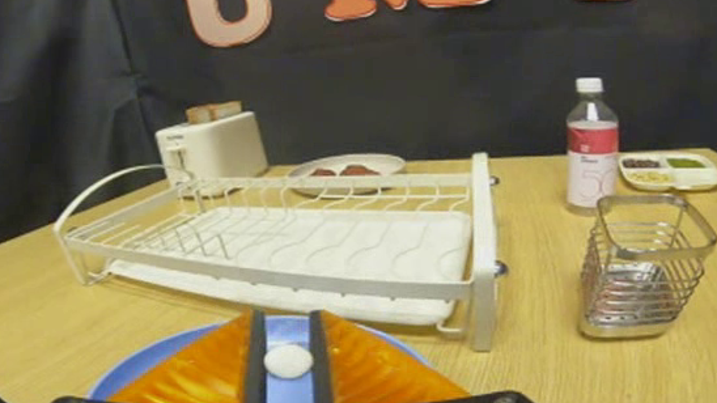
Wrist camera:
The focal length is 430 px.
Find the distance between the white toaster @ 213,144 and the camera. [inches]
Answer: 25.9 in
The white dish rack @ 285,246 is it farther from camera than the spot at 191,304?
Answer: yes
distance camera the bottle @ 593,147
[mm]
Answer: 421 mm
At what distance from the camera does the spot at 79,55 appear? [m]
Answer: 0.880 m
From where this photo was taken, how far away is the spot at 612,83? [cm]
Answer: 64.6 cm
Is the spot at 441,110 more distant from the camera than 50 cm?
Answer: yes
